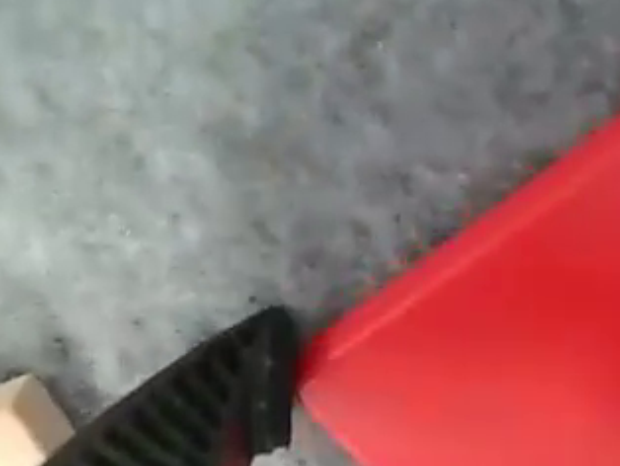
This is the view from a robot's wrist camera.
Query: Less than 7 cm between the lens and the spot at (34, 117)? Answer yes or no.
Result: No.
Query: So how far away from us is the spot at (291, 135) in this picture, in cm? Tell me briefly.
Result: In camera coordinates, the spot at (291, 135) has a depth of 11.0 cm.
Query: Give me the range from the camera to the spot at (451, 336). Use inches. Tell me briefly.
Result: From where the picture was taken, the spot at (451, 336) is about 4.3 in away.
